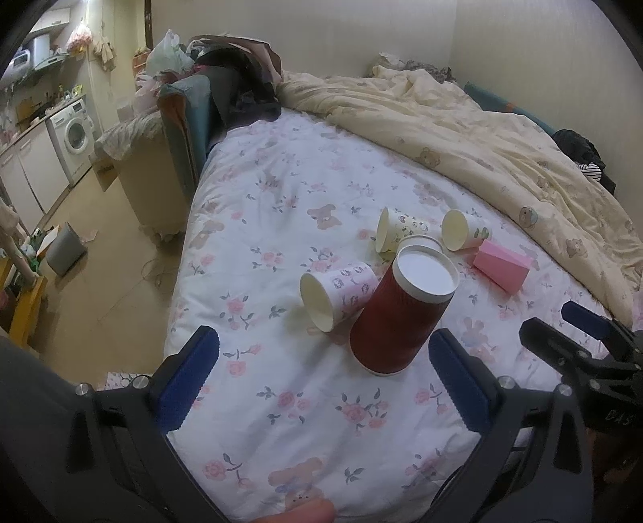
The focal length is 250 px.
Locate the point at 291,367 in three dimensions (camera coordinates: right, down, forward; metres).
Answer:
(-0.033, 0.113, 0.239)

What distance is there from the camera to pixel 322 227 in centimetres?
39.7

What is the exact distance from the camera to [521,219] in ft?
1.36

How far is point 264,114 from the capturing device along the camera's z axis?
2.519 ft

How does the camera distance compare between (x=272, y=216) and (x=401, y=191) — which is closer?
(x=272, y=216)

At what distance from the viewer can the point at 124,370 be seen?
1.945 ft

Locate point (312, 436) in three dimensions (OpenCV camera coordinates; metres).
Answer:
(-0.010, 0.169, 0.191)

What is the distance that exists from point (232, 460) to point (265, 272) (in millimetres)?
235

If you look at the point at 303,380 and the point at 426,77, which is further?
the point at 426,77

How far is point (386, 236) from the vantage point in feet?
1.09

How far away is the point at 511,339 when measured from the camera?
26.8 centimetres

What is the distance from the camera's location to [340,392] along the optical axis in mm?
227

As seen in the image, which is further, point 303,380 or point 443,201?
point 443,201

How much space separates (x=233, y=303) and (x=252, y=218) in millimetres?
159

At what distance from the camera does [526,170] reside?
52.6 centimetres

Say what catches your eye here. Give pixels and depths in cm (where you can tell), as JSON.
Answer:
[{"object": "red ribbed paper cup", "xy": [398, 322], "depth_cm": 19.7}, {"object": "floor", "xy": [89, 282]}]

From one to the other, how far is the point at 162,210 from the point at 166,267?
241mm

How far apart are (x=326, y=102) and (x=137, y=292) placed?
1.02 m
